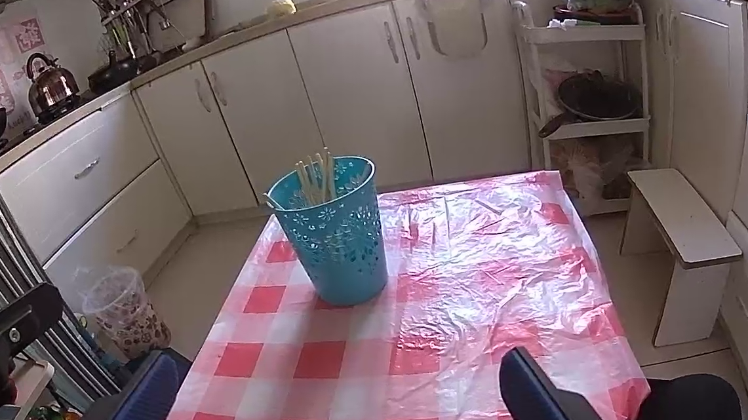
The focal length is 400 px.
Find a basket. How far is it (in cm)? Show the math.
Position in the image: (337, 237)
Edge pixels: (293, 247), (380, 220)
Size in the image = sqrt((380 - 293)^2 + (247 - 220)^2) = 91 px
Real size: about 10.8 cm
Distance from the camera = focal length * real size / size in the image = 400 * 10.8 / 91 = 47.5 cm
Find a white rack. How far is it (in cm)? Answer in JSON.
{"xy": [533, 36], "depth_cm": 85.4}
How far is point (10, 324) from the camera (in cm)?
11.6
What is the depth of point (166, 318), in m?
1.367
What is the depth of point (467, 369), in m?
0.387
